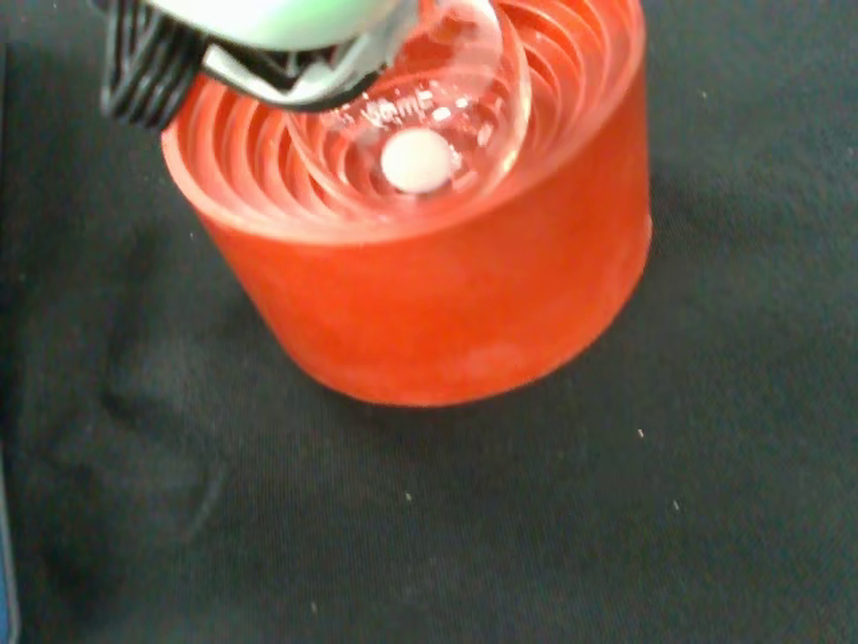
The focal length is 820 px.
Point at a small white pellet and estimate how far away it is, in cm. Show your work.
Pixel: (418, 161)
Edge pixels: (381, 161), (452, 161)
Apparent size = 452 - 381 = 71 px
Actual size ~ 1.3 cm
Distance = focal length * actual size / apparent size = 820 * 1.3 / 71 = 15.0 cm
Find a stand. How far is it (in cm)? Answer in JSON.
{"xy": [441, 290], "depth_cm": 14.1}
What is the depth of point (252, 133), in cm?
16.9
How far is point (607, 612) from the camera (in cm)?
13.6
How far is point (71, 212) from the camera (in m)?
0.234
